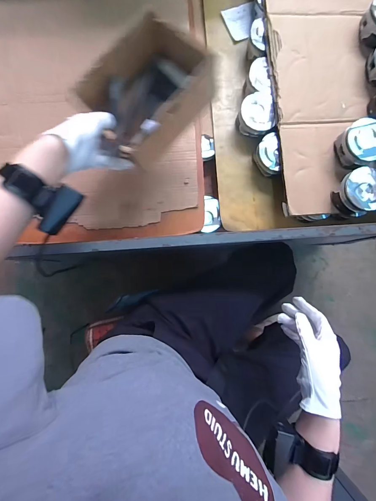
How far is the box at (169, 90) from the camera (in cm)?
43.4
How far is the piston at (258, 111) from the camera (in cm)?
60.8
